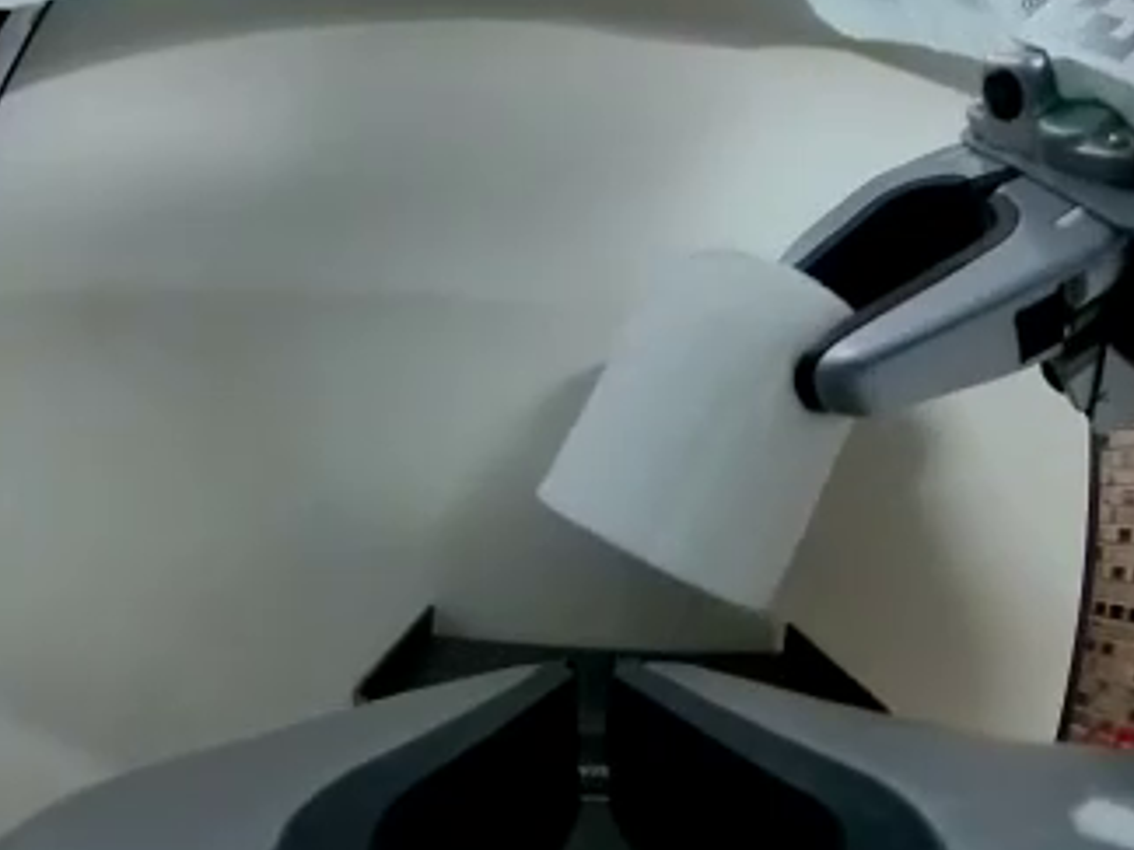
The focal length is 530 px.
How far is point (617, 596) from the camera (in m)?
0.245
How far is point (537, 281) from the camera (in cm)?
26.3
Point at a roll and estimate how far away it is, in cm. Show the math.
Pixel: (698, 459)
Edges: (648, 560), (793, 269)
Size in pixels = sqrt((793 - 648)**2 + (560 - 269)**2) = 325 px
Real size ~ 9.7 cm
Distance from the camera = focal length * real size / size in pixels = 530 * 9.7 / 325 = 15.8 cm
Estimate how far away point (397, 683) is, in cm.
16.7
